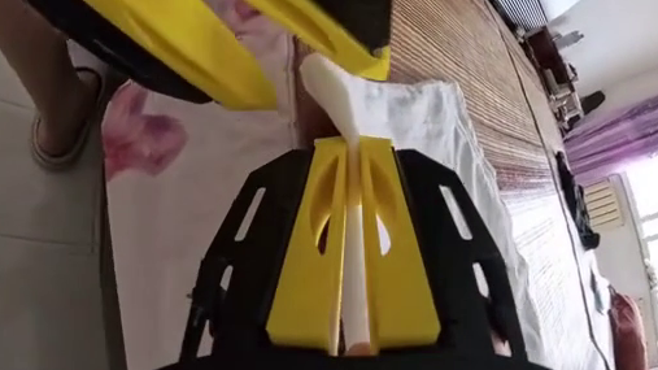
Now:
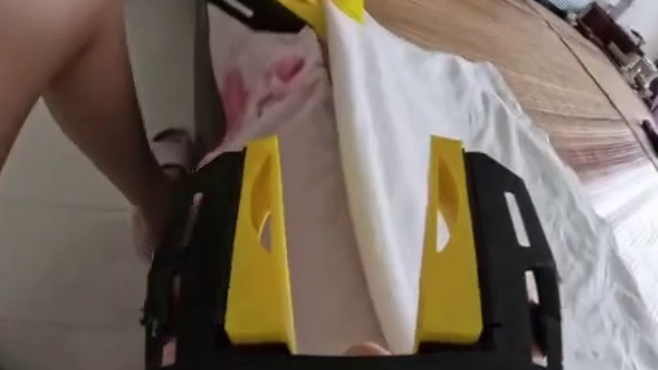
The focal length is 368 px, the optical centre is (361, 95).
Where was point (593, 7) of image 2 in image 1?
[543, 30]
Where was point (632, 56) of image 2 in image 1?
[563, 88]
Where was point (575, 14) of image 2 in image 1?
[524, 31]
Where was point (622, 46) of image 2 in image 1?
[557, 75]
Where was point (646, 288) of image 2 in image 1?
[534, 312]
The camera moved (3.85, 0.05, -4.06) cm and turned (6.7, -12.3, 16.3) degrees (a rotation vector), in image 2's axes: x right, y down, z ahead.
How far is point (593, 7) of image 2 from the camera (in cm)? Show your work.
In image 1: (543, 30)
Lens distortion: too large to triangulate
Depth by eye: about 231.5 cm
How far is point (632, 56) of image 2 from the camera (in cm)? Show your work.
In image 1: (563, 88)
Lens distortion: too large to triangulate
Depth by eye: about 214.2 cm
